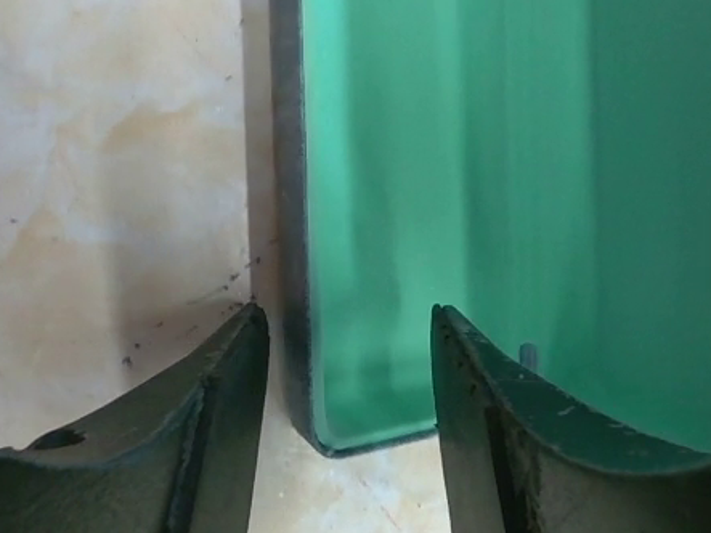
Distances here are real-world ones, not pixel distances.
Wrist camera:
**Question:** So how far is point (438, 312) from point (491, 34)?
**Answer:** Looks like 9 centimeters.

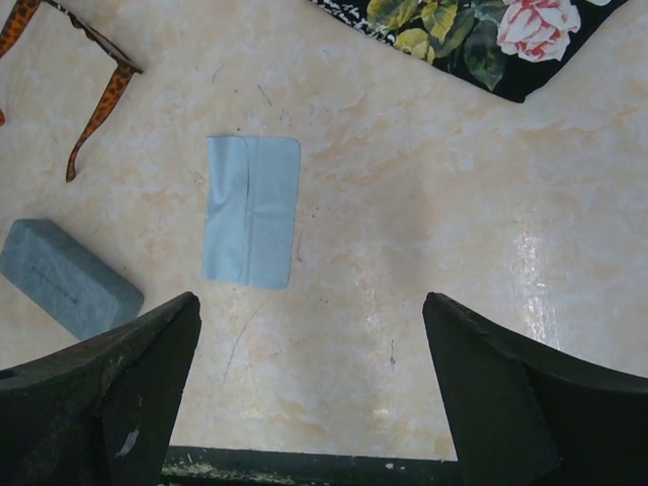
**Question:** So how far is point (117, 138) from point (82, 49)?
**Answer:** Looks like 11 centimeters.

